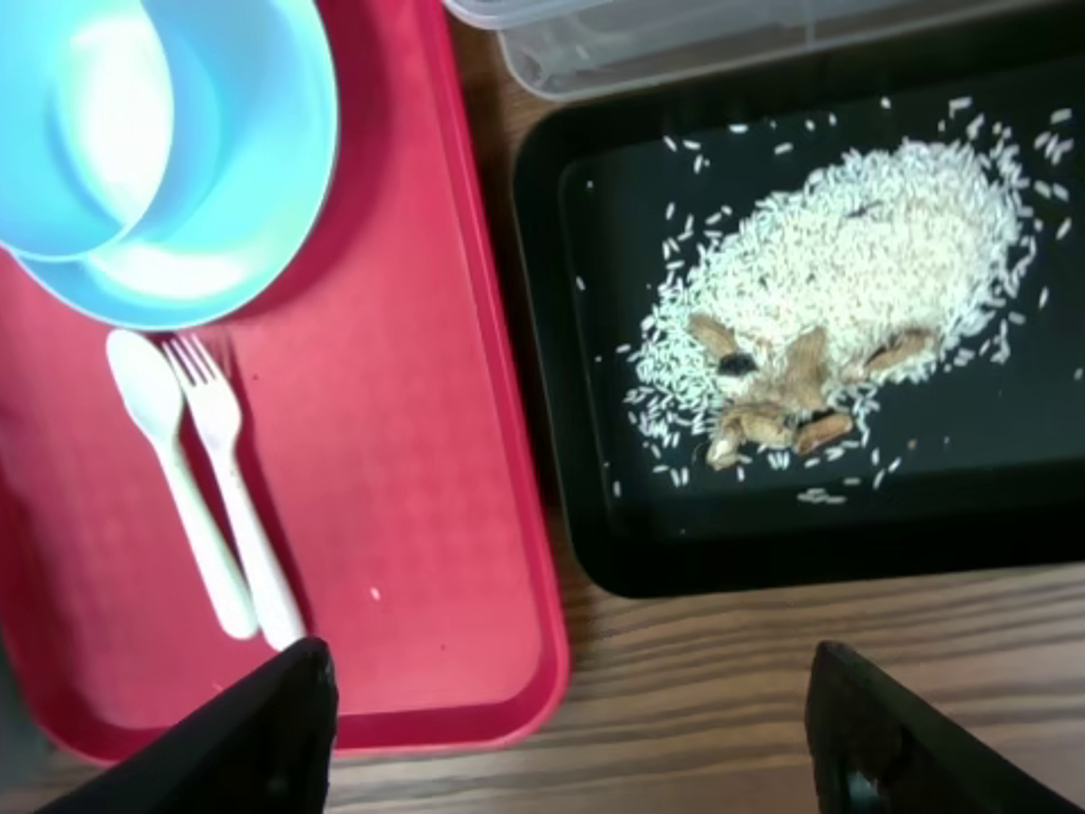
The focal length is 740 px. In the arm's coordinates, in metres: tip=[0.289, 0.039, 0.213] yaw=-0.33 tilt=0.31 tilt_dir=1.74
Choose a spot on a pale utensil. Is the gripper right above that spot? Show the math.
Pale utensil: pixel (148, 383)
Where the gripper would land: (652, 408)
Error right in the picture ≈ -0.237 m
Error up in the picture ≈ 0.006 m
Picture right, in the arm's axes = (cos(yaw), sin(yaw)) = (cos(-0.33), sin(-0.33)) = (0.946, -0.324)
Picture up, in the arm's axes = (-sin(yaw), cos(yaw)) = (0.324, 0.946)
Move = error right · picture right + error up · picture up = -0.237 · (0.946, -0.324) + 0.006 · (0.324, 0.946) = (-0.222, 0.082) m
Goal = tip + move = (0.289, 0.039) + (-0.222, 0.082) = (0.067, 0.121) m
Distance to move = √((-0.222)² + 0.082²) = 0.237 m
Lined up (within 0.02 m)? 0.237 ≥ 0.02, so no
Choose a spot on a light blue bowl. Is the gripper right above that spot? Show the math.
Light blue bowl: pixel (41, 75)
Where the gripper would land: (652, 408)
Error right in the picture ≈ -0.272 m
Error up in the picture ≈ 0.144 m
Picture right, in the arm's axes = (cos(yaw), sin(yaw)) = (cos(-0.33), sin(-0.33)) = (0.946, -0.324)
Picture up, in the arm's axes = (-sin(yaw), cos(yaw)) = (0.324, 0.946)
Move = error right · picture right + error up · picture up = -0.272 · (0.946, -0.324) + 0.144 · (0.324, 0.946) = (-0.211, 0.224) m
Goal = tip + move = (0.289, 0.039) + (-0.211, 0.224) = (0.078, 0.263) m
Distance to move = √((-0.211)² + 0.224²) = 0.308 m
Lined up (within 0.02 m)? 0.308 ≥ 0.02, so no
